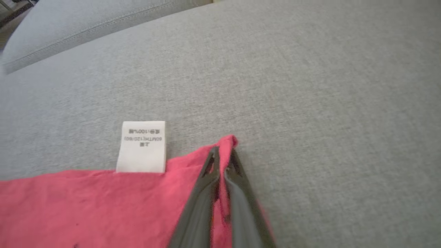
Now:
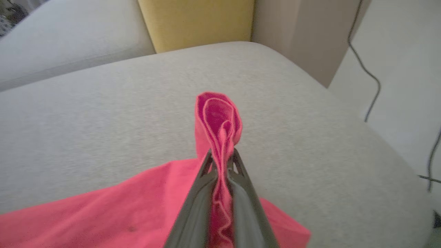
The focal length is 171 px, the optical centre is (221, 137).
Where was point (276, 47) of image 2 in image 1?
out of view
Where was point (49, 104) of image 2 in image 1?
[62, 76]
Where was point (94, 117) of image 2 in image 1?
[121, 104]
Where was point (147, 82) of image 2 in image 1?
[204, 37]
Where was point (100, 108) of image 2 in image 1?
[130, 87]
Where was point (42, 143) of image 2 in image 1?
[44, 151]
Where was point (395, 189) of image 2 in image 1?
out of view
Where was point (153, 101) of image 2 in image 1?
[219, 75]
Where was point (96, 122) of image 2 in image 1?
[124, 115]
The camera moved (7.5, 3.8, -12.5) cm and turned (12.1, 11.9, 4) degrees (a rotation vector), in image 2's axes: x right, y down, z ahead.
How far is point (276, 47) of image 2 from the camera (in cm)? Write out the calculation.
Same point in image 1: out of view, so can't triangulate
Depth by eye ≈ 49.2 cm
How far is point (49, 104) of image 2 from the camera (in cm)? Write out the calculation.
Same point in image 1: (62, 76)
Lens distortion: too large to triangulate
Depth by eye ≈ 28.0 cm
